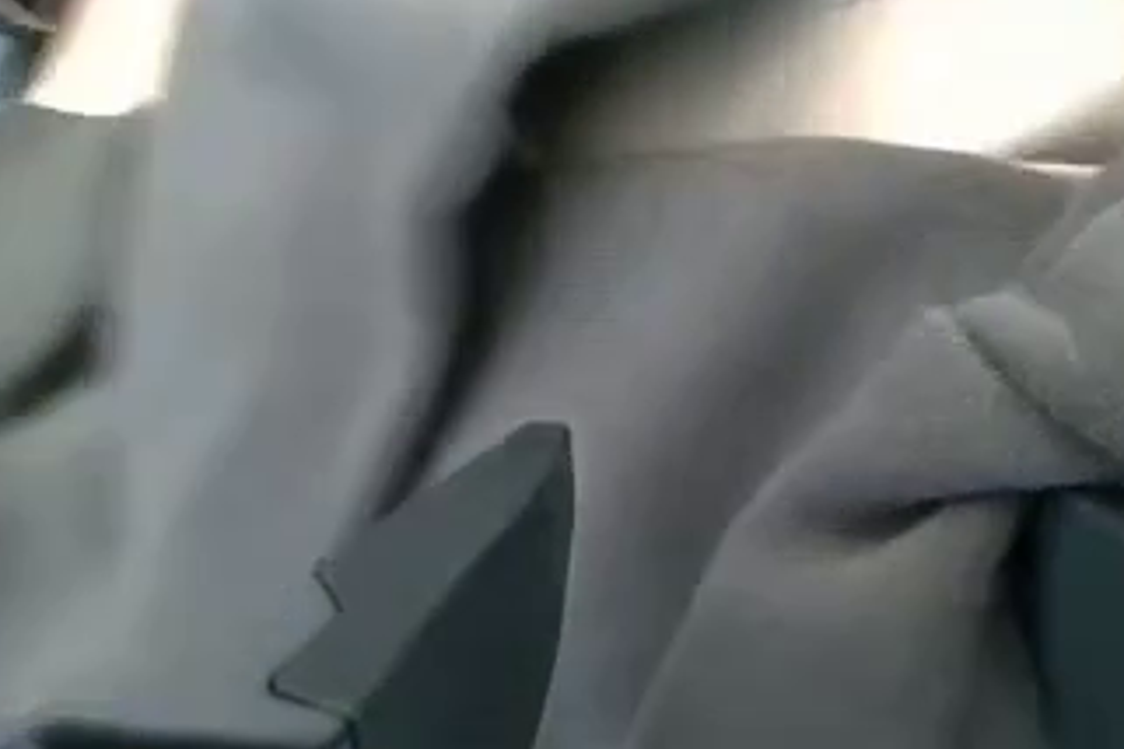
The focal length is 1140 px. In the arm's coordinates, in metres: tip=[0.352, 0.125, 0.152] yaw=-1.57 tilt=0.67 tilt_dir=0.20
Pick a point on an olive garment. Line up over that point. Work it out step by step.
Olive garment: at (954, 442)
Spot straight below the gripper: (781, 510)
Gap right in the picture ≈ 0.015 m
Gap up in the picture ≈ 0.003 m
Picture right, in the arm's axes = (cos(yaw), sin(yaw)) = (cos(-1.57), sin(-1.57)) = (0.001, -1.000)
Picture up, in the arm's axes = (-sin(yaw), cos(yaw)) = (1.000, 0.001)
Move = gap right × picture right + gap up × picture up = 0.015 × (0.001, -1.000) + 0.003 × (1.000, 0.001) = (0.003, -0.015) m
Target = tip + move = (0.352, 0.125) + (0.003, -0.015) = (0.355, 0.110) m
Distance to move = √(0.003² + (-0.015)²) = 0.015 m
Lined up before moving (within 0.02 m)? 0.015 < 0.02, so yes
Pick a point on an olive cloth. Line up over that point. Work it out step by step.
Olive cloth: at (779, 670)
Spot straight below the gripper: (781, 510)
Gap right in the picture ≈ 0.000 m
Gap up in the picture ≈ -0.014 m
Picture right, in the arm's axes = (cos(yaw), sin(yaw)) = (cos(-1.57), sin(-1.57)) = (0.001, -1.000)
Picture up, in the arm's axes = (-sin(yaw), cos(yaw)) = (1.000, 0.001)
Move = gap right × picture right + gap up × picture up = 0.000 × (0.001, -1.000) + (-0.014) × (1.000, 0.001) = (-0.014, 0.000) m
Target = tip + move = (0.352, 0.125) + (-0.014, 0.000) = (0.338, 0.125) m
Distance to move = √((-0.014)² + 0.000²) = 0.014 m
Lined up before moving (within 0.02 m)? 0.014 < 0.02, so yes
